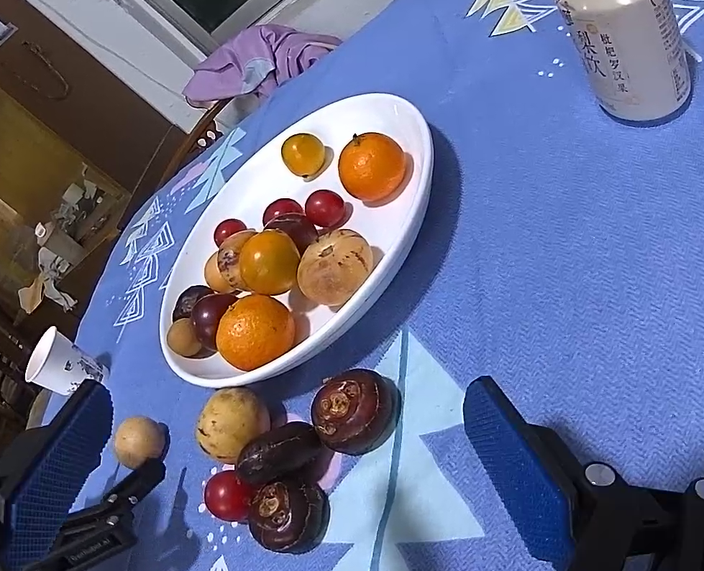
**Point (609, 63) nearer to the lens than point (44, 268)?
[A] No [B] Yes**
[B] Yes

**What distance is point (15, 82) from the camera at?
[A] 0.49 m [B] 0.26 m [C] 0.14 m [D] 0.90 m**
[D] 0.90 m

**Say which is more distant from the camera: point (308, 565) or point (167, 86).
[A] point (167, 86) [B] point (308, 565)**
[A] point (167, 86)

